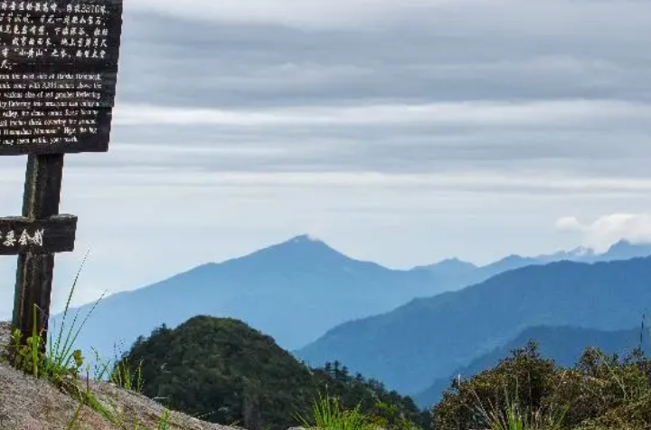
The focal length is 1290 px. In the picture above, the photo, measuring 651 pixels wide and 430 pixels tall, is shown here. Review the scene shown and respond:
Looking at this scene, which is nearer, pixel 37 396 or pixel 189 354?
pixel 37 396

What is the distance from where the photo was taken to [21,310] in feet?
41.3

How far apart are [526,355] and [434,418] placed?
140 centimetres

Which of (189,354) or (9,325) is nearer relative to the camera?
(9,325)

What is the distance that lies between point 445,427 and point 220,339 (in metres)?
21.4

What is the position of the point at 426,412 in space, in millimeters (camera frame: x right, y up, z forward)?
(2160, -4236, 27751)

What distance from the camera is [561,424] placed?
1232cm

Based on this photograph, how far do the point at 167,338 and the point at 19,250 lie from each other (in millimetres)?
25004

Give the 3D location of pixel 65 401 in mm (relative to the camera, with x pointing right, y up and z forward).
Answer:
(-2328, -1668, 11469)

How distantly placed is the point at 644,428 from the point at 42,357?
6.04 m

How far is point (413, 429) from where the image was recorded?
52.9 feet

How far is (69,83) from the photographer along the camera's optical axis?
12.5 metres

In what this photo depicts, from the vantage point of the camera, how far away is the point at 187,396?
30.3 metres

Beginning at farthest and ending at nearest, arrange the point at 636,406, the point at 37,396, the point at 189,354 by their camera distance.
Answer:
the point at 189,354, the point at 37,396, the point at 636,406

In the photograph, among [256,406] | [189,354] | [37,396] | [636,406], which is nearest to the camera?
[636,406]

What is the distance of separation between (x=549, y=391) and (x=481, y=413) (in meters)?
1.16

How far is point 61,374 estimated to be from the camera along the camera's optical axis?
12106mm

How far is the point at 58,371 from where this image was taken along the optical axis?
1211cm

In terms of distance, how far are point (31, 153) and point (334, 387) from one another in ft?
62.8

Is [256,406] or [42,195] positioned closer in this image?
[42,195]

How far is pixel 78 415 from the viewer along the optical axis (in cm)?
1037

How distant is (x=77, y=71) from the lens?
41.1 ft

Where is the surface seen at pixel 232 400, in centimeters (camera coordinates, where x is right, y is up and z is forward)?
(-213, -426, 2953)
